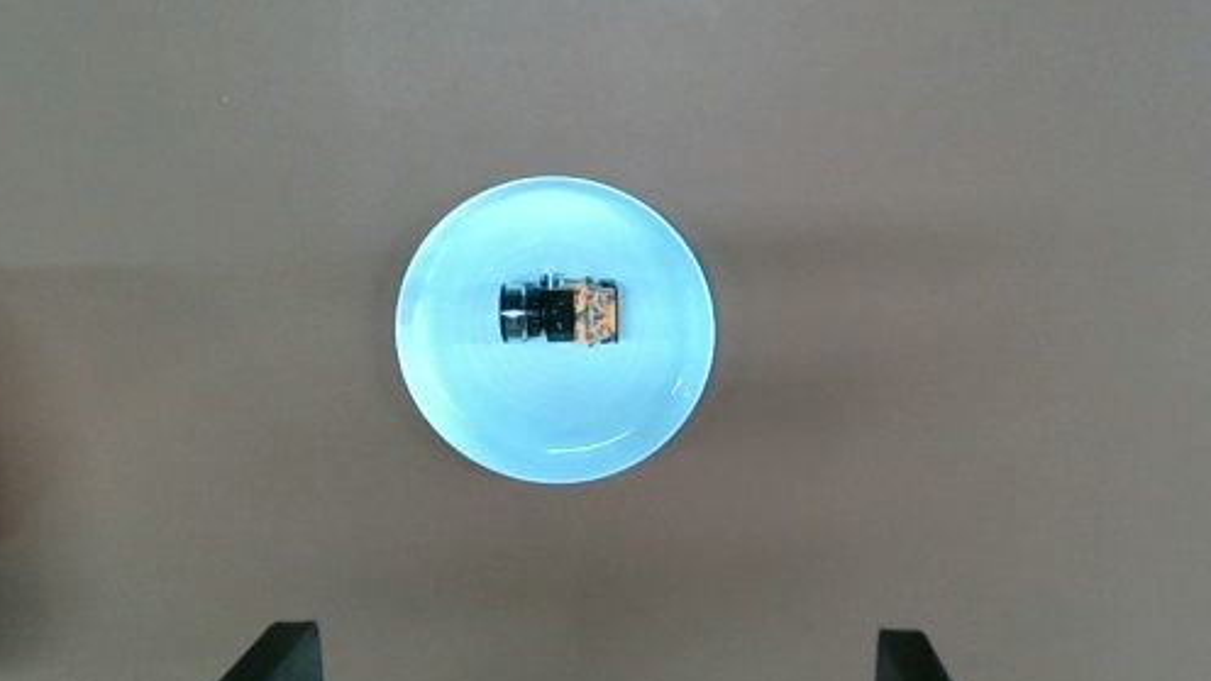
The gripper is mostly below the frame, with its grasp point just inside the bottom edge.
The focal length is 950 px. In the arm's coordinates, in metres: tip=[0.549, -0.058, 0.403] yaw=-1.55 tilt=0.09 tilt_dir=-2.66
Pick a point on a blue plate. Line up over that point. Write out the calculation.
Blue plate: at (643, 391)
Spot straight below the gripper: (616, 274)
Offset right in the image: about 0.014 m
Offset up in the image: about -0.072 m
Image right, in the arm's axes = (cos(yaw), sin(yaw)) = (cos(-1.55), sin(-1.55)) = (0.021, -1.000)
Image up, in the arm's axes = (-sin(yaw), cos(yaw)) = (1.000, 0.021)
Move = offset right * image right + offset up * image up = 0.014 * (0.021, -1.000) + (-0.072) * (1.000, 0.021) = (-0.072, -0.016) m
New position = tip + move = (0.549, -0.058) + (-0.072, -0.016) = (0.477, -0.074) m
Distance to move = sqrt((-0.072)^2 + (-0.016)^2) = 0.074 m
Lined up to begin with (within 0.02 m)? 0.074 >= 0.02, so no
